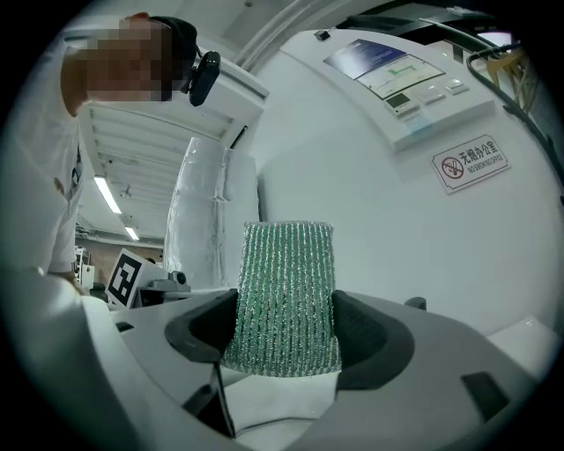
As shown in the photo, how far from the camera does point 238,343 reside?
6.8cm

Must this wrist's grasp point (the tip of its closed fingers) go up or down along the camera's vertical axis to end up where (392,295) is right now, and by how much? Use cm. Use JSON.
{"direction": "down", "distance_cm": 12.9}

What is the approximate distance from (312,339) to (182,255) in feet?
1.380

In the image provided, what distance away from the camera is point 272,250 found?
9.9cm

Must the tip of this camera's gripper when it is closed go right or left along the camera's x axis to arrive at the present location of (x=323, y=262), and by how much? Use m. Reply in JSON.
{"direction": "right", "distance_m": 0.037}

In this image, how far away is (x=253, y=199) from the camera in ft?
1.986

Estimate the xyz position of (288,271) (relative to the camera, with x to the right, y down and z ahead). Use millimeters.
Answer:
(4, 33, 92)

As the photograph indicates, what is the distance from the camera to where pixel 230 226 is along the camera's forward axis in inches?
18.92

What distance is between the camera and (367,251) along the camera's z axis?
335mm

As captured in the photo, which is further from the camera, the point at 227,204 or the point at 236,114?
the point at 236,114

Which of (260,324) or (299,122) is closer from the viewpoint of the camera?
(260,324)

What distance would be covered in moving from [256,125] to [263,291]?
1.276 metres

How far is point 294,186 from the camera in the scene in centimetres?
56.2

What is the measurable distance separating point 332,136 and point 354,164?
170mm

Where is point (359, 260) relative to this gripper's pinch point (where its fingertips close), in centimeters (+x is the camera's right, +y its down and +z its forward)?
(22.4, 4.8, 24.0)

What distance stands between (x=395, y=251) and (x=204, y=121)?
73.33 inches

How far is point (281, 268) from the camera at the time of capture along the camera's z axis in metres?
0.094

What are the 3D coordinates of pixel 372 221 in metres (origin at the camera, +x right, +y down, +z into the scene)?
(0.251, -0.010, 0.337)

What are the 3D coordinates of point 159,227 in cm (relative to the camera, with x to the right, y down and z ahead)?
(-249.6, 5.1, 209.7)

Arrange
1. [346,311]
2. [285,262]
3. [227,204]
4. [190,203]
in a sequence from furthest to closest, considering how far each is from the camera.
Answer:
[227,204] → [190,203] → [285,262] → [346,311]

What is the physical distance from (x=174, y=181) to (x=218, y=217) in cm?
213.3

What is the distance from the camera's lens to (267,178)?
0.712 metres

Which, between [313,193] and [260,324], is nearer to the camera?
[260,324]

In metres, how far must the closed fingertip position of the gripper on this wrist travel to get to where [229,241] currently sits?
0.399

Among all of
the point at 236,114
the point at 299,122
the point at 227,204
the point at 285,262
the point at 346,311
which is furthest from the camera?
the point at 236,114

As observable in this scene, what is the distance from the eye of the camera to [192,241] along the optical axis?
37.2 centimetres
